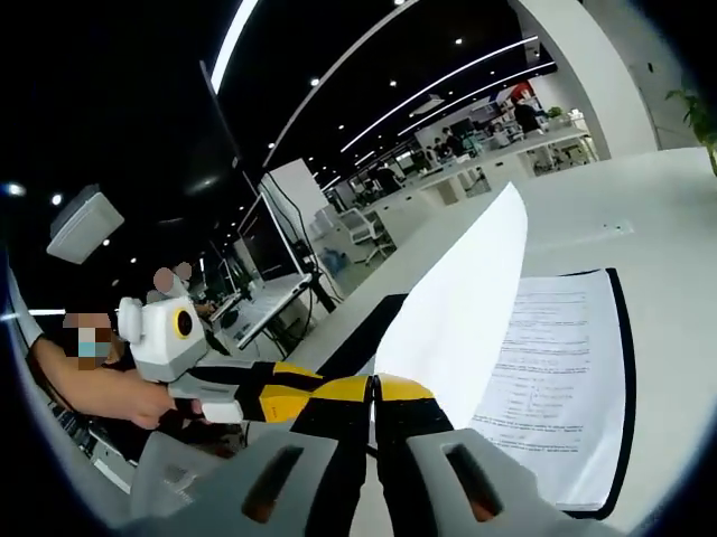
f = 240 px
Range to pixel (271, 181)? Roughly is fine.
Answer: 4.16 meters
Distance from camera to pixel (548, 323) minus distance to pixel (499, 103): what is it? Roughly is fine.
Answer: -3.08 meters
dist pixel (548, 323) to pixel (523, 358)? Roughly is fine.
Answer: 0.06 meters
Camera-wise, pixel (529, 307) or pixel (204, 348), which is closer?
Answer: pixel (204, 348)
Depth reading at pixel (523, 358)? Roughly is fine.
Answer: 0.20 meters
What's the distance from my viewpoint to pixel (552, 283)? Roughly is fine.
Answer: 0.26 meters
